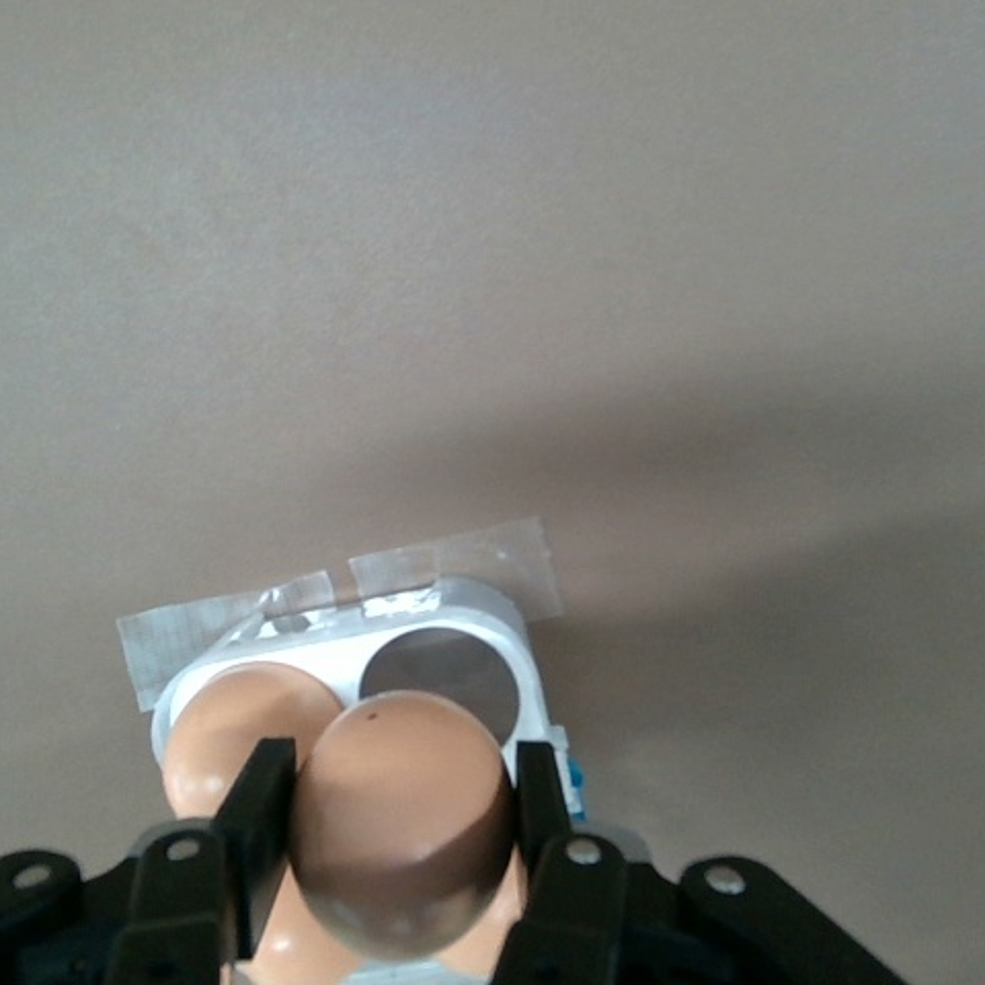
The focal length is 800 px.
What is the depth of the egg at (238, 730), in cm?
18.2
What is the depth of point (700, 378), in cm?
21.7
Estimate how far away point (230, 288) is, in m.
0.22
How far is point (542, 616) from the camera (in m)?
0.23
